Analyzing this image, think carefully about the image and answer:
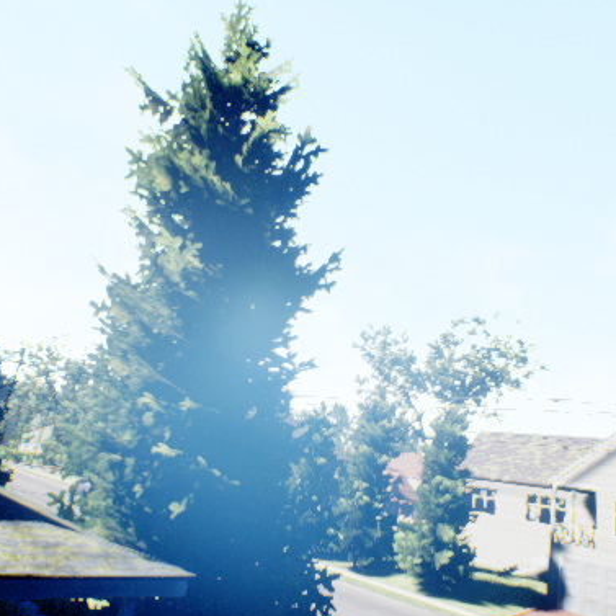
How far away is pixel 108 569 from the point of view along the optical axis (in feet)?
27.1

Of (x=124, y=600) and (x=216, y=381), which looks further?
(x=216, y=381)

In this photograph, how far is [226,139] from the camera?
1215cm

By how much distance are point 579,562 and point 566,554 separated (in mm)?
762

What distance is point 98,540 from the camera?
9.55 metres

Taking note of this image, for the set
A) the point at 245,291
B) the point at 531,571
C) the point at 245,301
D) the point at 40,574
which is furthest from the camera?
the point at 531,571

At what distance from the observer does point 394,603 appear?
24051mm

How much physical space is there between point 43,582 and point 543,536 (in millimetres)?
34851

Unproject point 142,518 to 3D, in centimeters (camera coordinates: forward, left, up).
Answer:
(1069, 339, -438)

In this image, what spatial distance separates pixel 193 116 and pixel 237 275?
3658mm

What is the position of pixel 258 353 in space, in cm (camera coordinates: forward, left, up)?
(1191, 109, -107)

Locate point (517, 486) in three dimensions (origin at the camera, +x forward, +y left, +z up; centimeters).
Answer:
(3622, -1517, -1291)

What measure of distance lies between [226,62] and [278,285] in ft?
18.8

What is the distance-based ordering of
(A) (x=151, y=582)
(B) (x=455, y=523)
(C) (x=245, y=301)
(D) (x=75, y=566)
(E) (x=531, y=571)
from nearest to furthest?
(D) (x=75, y=566), (A) (x=151, y=582), (C) (x=245, y=301), (B) (x=455, y=523), (E) (x=531, y=571)

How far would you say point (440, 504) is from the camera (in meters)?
28.9

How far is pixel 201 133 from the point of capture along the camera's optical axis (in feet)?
35.1

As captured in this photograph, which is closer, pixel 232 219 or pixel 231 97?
pixel 232 219

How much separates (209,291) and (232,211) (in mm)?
1739

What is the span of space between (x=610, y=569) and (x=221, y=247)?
27.9 metres

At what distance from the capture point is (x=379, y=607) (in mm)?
22765

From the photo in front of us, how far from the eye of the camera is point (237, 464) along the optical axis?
1054 cm

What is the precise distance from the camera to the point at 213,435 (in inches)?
463

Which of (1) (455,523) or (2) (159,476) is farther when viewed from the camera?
(1) (455,523)
